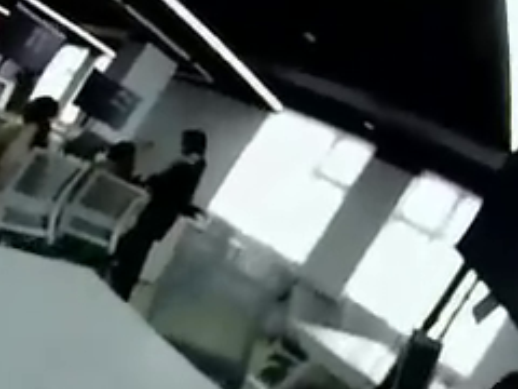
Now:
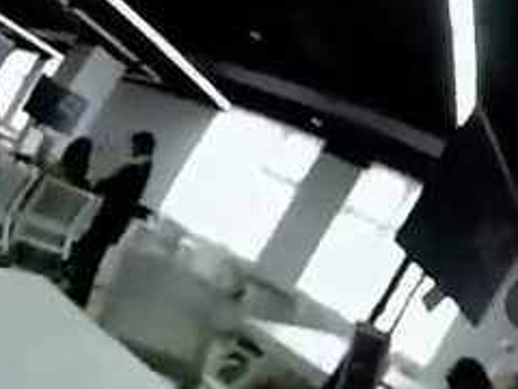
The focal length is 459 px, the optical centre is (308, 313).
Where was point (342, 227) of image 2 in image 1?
[390, 234]
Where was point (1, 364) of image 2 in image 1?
[40, 354]
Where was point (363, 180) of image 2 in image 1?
[413, 188]
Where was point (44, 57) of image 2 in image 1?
[95, 53]
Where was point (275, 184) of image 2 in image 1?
[325, 188]
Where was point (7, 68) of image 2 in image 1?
[58, 62]
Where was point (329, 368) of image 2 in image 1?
[376, 376]
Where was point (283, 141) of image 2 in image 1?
[335, 145]
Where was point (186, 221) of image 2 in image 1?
[235, 221]
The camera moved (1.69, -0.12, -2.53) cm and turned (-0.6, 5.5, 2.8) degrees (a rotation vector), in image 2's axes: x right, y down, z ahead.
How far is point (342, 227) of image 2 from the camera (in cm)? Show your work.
Same point in image 1: (390, 234)
Lens distortion: small
With the camera's turn undone = (390, 234) rotated by (0.6, -5.5, -2.8) degrees = (341, 227)
Shift in x = 341 - 342 = -1 px, too small to triangulate
Depth by eye ≈ 492.6 cm
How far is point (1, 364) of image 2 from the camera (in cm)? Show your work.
Same point in image 1: (40, 354)
Lens distortion: too large to triangulate
Depth by eye ≈ 64.2 cm
